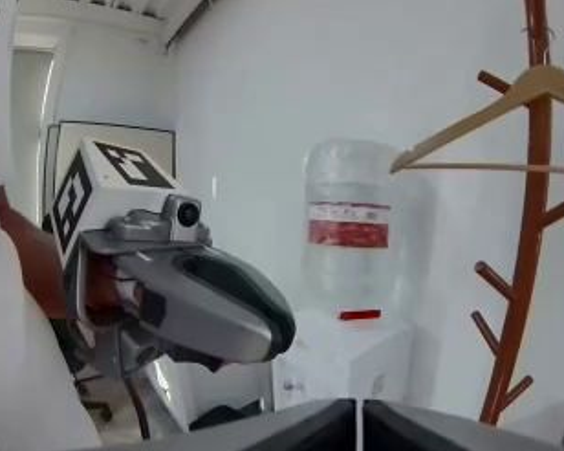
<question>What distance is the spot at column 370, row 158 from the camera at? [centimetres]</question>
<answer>61.3 cm</answer>
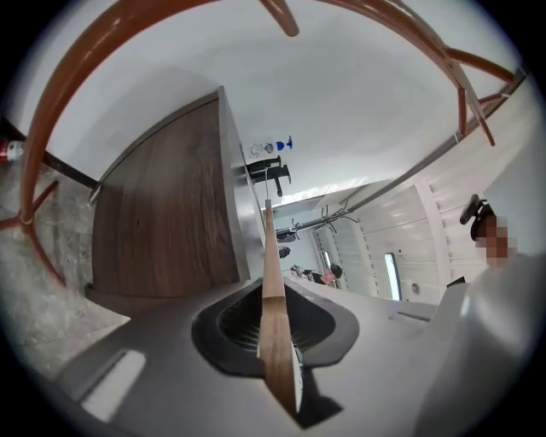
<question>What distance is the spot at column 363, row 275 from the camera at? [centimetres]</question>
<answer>294.5 cm</answer>
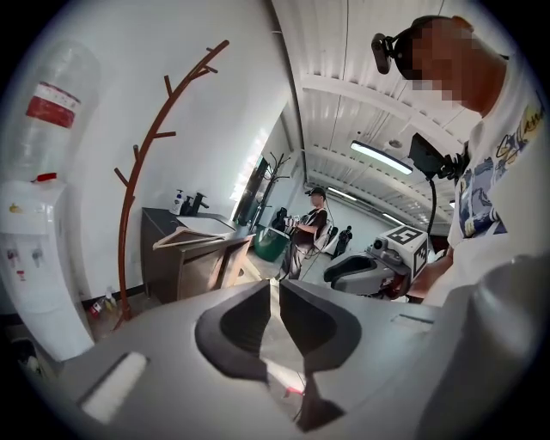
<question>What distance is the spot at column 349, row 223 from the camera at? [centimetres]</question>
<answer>430.2 cm</answer>
